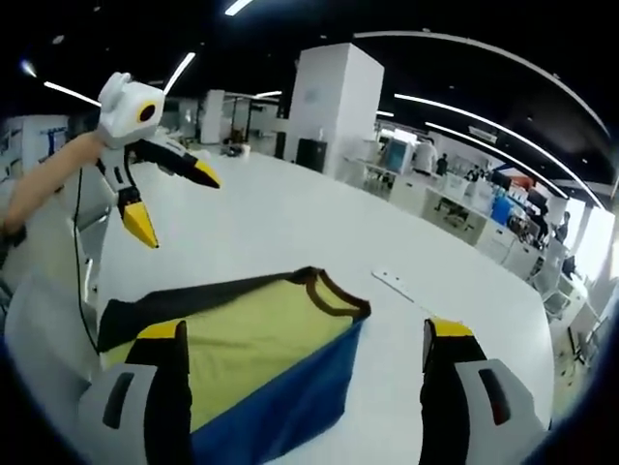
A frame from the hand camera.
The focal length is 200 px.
Q1. Where along the depth axis is the spot at [449, 99], counting from the camera?
A1. 111.3 in.

Q2. Is the spot at [368, 382] more in the foreground than the spot at [259, 176]? (Y/N)
A2. Y.

Q3. Is the spot at [129, 258] farther from the camera than the spot at [221, 162], or is it the other way around?
A3. The spot at [221, 162].

Q4. Let me know the depth of the spot at [421, 316].
A4. 14.0 in.

Q5. Looking at this photo, what's the depth of the spot at [284, 98]?
A5. 119.8 in.

Q6. The spot at [449, 99] and the spot at [368, 382]: distance?
A6. 197.1 in.

